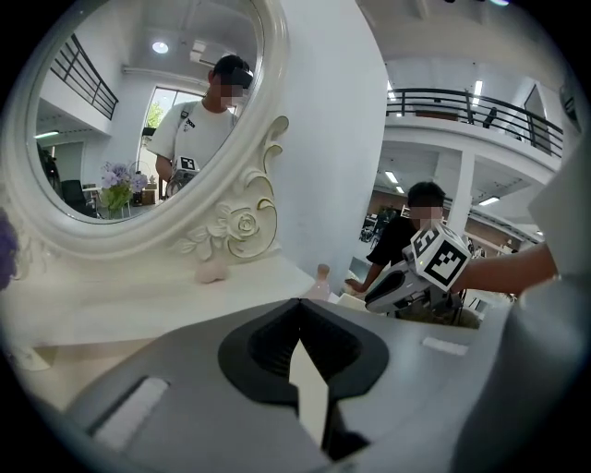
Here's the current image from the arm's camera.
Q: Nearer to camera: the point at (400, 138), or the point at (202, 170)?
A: the point at (202, 170)
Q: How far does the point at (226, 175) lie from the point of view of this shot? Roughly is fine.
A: 8 inches
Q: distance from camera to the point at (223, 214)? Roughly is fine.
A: 9 inches
